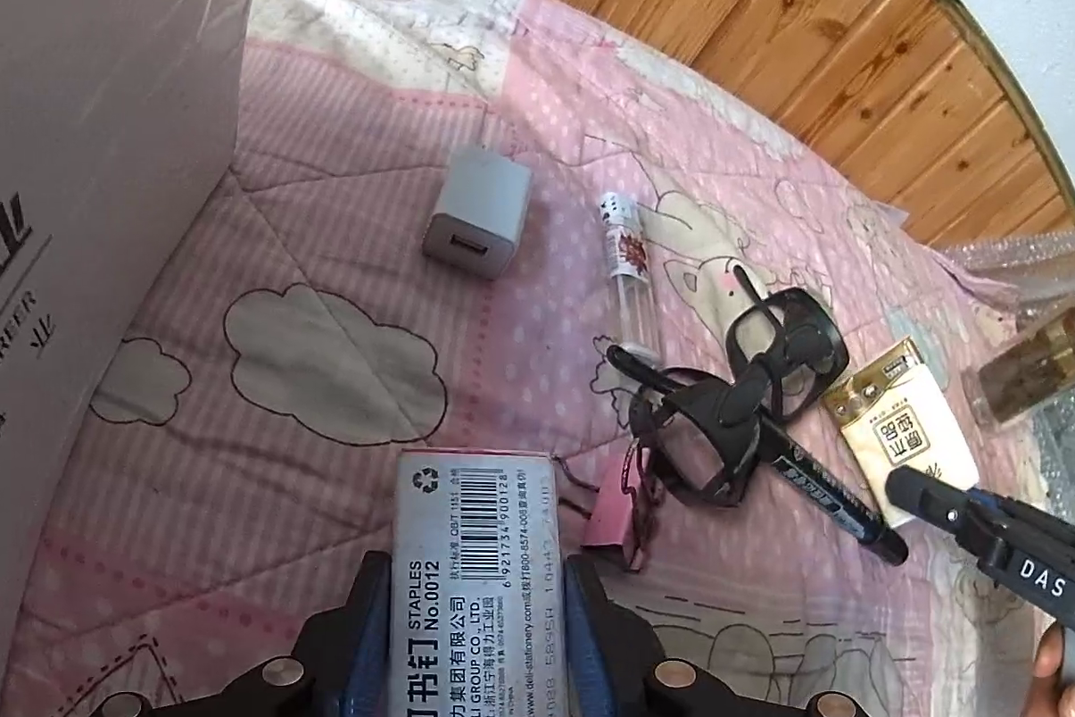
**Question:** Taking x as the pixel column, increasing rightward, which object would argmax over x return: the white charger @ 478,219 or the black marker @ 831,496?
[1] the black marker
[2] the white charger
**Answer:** [1]

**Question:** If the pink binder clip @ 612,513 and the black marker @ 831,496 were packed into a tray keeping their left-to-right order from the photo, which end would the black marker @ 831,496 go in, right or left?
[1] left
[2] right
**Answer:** [2]

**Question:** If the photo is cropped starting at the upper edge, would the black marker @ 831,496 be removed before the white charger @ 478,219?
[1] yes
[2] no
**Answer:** [2]

